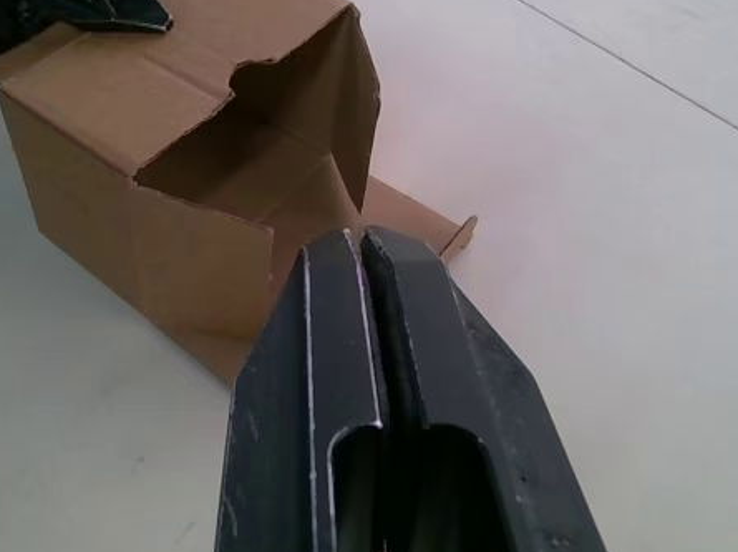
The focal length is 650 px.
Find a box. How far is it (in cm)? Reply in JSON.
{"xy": [249, 171], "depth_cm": 25.9}
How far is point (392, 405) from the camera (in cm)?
6.3
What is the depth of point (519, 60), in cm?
31.6
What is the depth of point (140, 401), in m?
0.217
